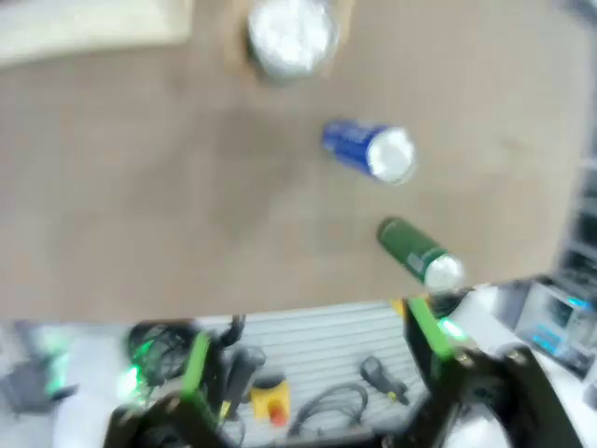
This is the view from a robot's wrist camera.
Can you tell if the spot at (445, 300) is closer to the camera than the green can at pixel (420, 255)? no
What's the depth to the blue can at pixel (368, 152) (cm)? Roughly 28.9 cm.
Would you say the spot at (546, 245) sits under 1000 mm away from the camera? yes
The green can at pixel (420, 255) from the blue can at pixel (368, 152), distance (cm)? I get 15.8 cm.
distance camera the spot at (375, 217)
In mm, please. Depth: 469 mm.
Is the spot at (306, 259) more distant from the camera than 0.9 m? no
